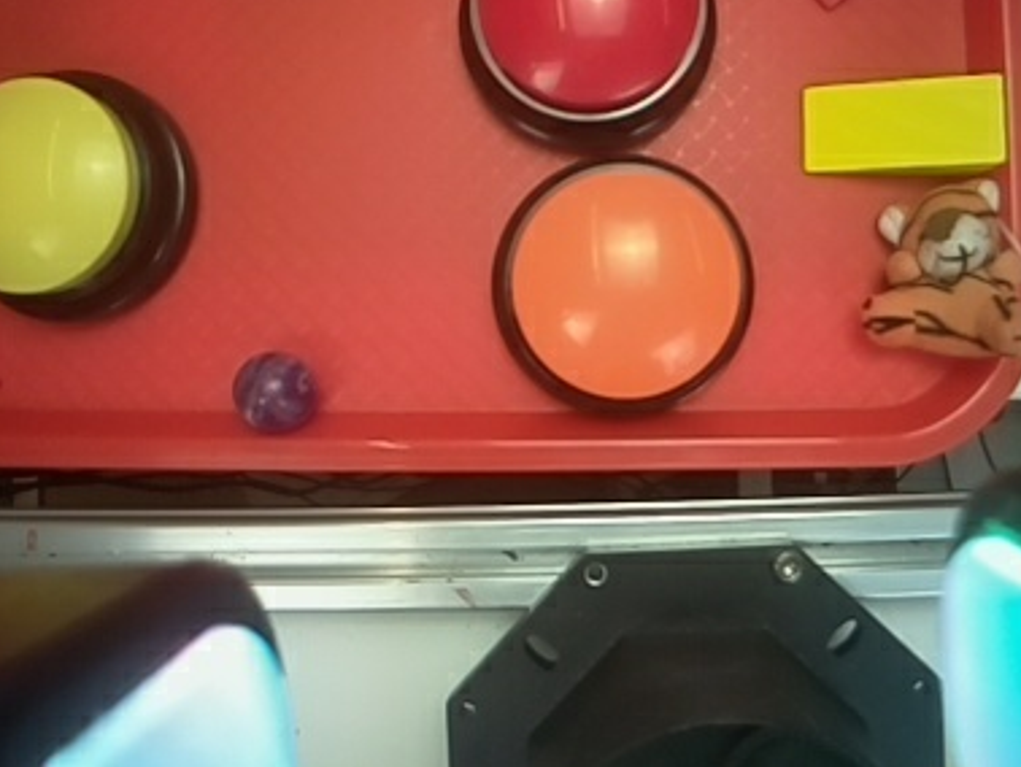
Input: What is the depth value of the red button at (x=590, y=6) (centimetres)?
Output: 28.6
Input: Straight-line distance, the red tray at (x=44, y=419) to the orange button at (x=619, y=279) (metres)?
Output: 0.208
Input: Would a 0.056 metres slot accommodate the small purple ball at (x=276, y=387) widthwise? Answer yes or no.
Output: yes
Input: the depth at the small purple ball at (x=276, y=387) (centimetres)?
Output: 28.8
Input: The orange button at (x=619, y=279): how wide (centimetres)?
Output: 8.3
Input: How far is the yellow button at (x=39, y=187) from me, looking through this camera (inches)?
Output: 10.8
